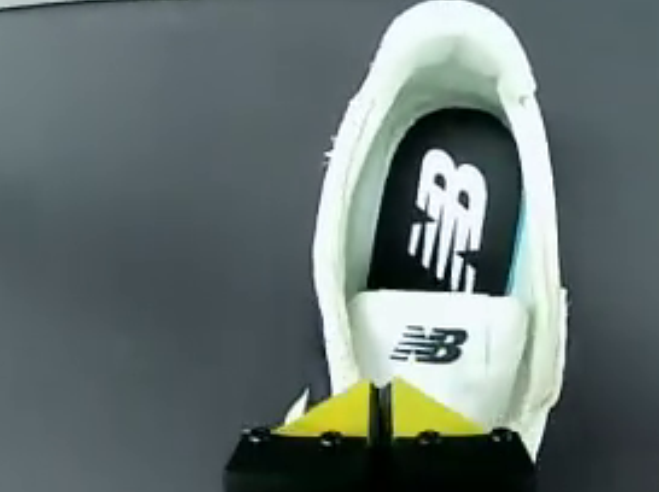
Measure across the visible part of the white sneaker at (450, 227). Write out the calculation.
Real size ≈ 8.0 cm
Edge pixels: (317, 227), (556, 227)
Size in the image = 556 − 317 = 239 px
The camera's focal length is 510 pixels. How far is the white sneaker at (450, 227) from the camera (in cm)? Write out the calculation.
Depth = focal length × real size ÷ size in the image = 510 × 8.0 ÷ 239 = 17.1 cm
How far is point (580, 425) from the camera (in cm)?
22.1
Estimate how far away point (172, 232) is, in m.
0.253
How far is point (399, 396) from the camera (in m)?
0.093
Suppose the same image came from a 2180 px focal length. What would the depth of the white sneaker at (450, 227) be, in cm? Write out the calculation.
Depth = focal length × real size ÷ size in the image = 2180 × 8.0 ÷ 239 = 73.0 cm
